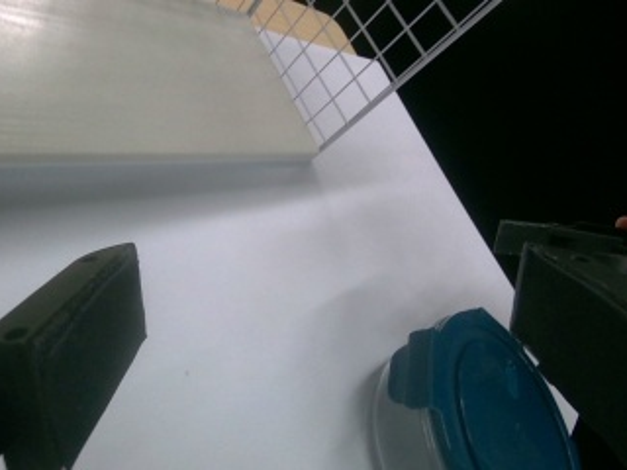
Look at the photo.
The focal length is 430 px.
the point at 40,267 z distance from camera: 18.4 cm.
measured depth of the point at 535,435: 27.0 cm.
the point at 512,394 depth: 27.5 cm.
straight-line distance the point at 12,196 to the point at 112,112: 7.4 cm.
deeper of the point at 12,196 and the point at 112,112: The point at 112,112.
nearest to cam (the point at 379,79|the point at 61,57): The point at 61,57.
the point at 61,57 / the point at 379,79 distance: 42.4 cm.
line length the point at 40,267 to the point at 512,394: 27.8 cm.
